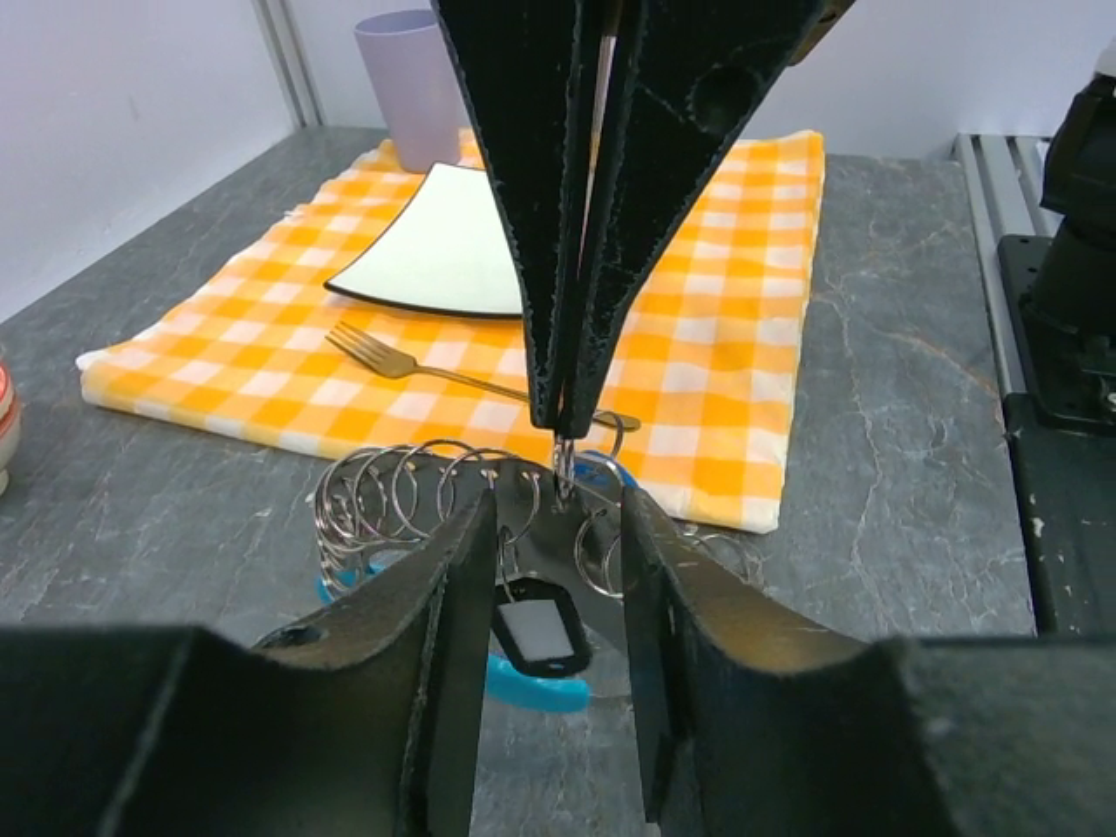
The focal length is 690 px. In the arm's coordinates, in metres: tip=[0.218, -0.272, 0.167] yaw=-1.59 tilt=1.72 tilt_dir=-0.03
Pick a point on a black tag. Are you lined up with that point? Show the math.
Black tag: pixel (536, 623)
Spot straight below the gripper: (560, 506)
Gap right in the picture ≈ -0.010 m
Gap up in the picture ≈ -0.006 m
Picture right, in the arm's axes = (cos(yaw), sin(yaw)) = (cos(-1.59), sin(-1.59)) = (-0.019, -1.000)
Picture up, in the arm's axes = (-sin(yaw), cos(yaw)) = (1.000, -0.019)
Move = gap right × picture right + gap up × picture up = -0.010 × (-0.019, -1.000) + (-0.006) × (1.000, -0.019) = (-0.006, 0.010) m
Goal = tip + move = (0.218, -0.272) + (-0.006, 0.010) = (0.212, -0.262) m
Length of the move = √((-0.006)² + 0.010²) = 0.012 m
Lined up (within 0.02 m)? 0.012 < 0.02, so yes
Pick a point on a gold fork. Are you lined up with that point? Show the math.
Gold fork: pixel (361, 347)
Spot straight below the gripper: (560, 506)
Gap right in the picture ≈ -0.151 m
Gap up in the picture ≈ 0.268 m
Picture right, in the arm's axes = (cos(yaw), sin(yaw)) = (cos(-1.59), sin(-1.59)) = (-0.019, -1.000)
Picture up, in the arm's axes = (-sin(yaw), cos(yaw)) = (1.000, -0.019)
Move = gap right × picture right + gap up × picture up = -0.151 × (-0.019, -1.000) + 0.268 × (1.000, -0.019) = (0.271, 0.146) m
Goal = tip + move = (0.218, -0.272) + (0.271, 0.146) = (0.489, -0.126) m
Length of the move = √(0.271² + 0.146²) = 0.308 m
Lined up (within 0.02 m)? 0.308 ≥ 0.02, so no
